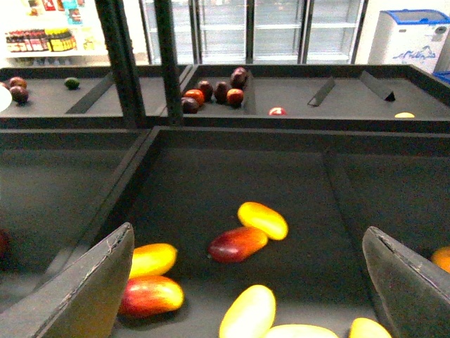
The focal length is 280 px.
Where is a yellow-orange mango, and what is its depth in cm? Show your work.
Pixel: (261, 220)
Opposite edges: (239, 207), (288, 232)
Size in pixels = √((288 - 239)² + (232 - 207)²) = 55 px
True size ≈ 12.0 cm
Distance from the camera = focal length · true size / size in pixels = 280 · 12.0 / 55 = 61.1 cm
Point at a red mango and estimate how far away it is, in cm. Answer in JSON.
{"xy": [238, 243], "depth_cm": 54.1}
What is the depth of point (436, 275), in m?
0.073
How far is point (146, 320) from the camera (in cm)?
45.2
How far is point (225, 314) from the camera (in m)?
0.465
